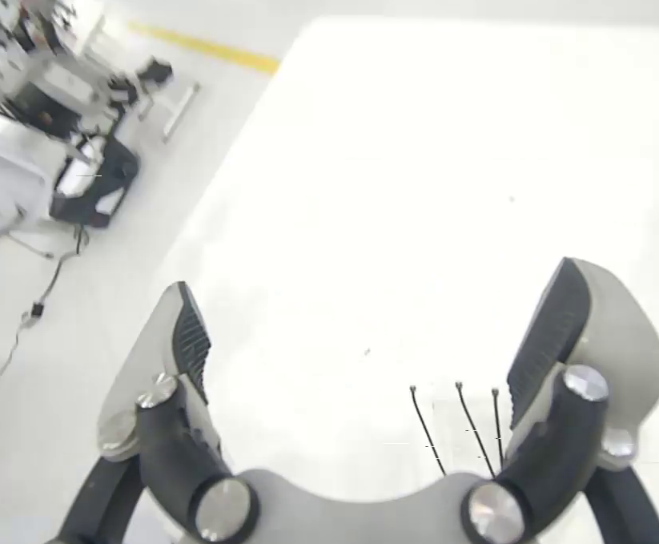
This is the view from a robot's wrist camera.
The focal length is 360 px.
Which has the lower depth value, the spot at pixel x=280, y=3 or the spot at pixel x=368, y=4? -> The spot at pixel x=368, y=4
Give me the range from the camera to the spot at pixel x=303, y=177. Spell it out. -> Fifty-one centimetres
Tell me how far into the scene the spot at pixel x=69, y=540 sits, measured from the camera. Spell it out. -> Seven centimetres
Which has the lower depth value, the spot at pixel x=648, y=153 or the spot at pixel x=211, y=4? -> The spot at pixel x=648, y=153
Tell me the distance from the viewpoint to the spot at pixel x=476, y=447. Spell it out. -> Twenty-eight centimetres
